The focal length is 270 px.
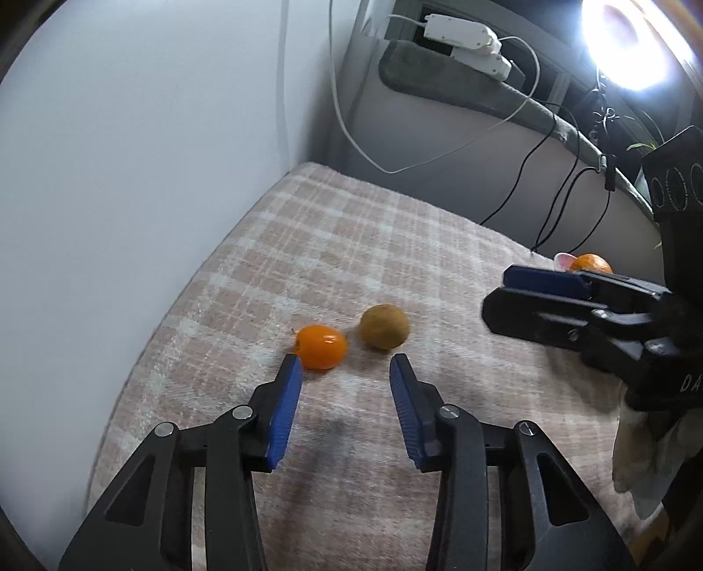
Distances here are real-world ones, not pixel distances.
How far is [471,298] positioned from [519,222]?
0.328 m

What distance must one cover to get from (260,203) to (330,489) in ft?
0.736

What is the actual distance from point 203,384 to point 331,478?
0.079 meters

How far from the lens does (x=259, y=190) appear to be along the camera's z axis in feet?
0.751

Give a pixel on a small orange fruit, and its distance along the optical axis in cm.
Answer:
[320,346], 13.4 cm

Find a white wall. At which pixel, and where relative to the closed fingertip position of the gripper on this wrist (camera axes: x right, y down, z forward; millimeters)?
(154, 153), offset (-89, -99, -41)

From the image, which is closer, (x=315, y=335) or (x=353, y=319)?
(x=315, y=335)

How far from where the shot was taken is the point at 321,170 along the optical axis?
0.289m

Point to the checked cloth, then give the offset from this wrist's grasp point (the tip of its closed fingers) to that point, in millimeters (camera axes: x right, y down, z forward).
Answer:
(351, 245), offset (4, -73, 89)

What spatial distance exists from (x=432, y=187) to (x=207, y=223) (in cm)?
38.0

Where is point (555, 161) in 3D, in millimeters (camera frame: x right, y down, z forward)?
(354, -220, 315)

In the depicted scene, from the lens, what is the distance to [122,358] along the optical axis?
0.104m

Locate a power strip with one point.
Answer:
[465,39]

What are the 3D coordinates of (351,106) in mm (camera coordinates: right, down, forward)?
(8, -293, 355)

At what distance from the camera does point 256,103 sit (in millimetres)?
158

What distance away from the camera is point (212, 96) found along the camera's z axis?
0.109 m

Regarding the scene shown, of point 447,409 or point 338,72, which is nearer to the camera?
point 447,409

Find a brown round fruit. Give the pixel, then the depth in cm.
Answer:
(384, 326), 15.1 cm

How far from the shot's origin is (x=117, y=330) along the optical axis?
9.7cm

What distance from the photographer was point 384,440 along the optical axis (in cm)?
12.2

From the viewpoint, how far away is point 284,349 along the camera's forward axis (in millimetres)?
146

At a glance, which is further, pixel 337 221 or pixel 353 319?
pixel 337 221

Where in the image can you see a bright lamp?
[623,39]
